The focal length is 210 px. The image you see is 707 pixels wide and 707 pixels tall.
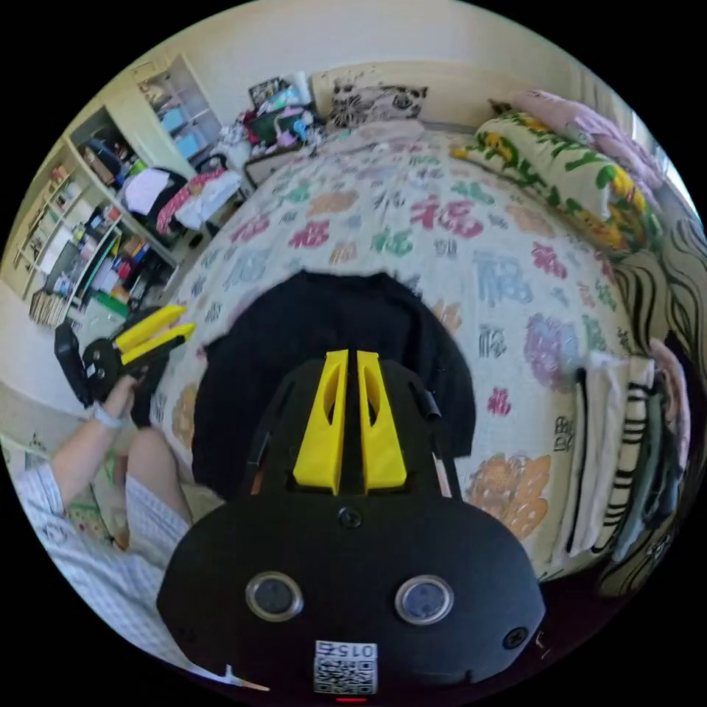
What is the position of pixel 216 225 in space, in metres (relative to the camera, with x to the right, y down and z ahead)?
(-1.100, -1.066, 1.238)

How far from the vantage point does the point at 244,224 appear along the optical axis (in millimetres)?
687

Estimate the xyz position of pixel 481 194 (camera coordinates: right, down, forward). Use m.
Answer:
(0.455, -0.587, 0.512)

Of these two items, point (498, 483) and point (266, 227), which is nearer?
point (498, 483)

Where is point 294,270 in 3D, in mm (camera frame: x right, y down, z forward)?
(-156, -235, 509)

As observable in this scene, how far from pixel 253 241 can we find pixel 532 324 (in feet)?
2.775

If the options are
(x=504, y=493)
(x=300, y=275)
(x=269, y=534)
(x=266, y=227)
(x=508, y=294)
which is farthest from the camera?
(x=266, y=227)

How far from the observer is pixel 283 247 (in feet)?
1.835

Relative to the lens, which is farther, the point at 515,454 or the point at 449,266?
the point at 449,266

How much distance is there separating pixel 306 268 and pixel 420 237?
12.02 inches

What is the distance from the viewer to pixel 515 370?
318 millimetres

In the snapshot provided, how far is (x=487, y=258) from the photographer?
411mm

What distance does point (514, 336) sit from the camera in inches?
13.32

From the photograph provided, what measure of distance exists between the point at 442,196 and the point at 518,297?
1.443 ft

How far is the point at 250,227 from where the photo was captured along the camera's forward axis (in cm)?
66.2

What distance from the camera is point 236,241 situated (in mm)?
644

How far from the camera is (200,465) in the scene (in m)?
0.360

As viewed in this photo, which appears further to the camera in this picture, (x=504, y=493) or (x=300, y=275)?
(x=300, y=275)

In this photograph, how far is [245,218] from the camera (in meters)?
0.721

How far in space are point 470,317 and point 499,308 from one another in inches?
2.94

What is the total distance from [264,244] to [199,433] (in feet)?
1.940

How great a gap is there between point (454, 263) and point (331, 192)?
1.863ft

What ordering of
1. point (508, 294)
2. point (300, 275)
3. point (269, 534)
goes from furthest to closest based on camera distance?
point (300, 275), point (508, 294), point (269, 534)
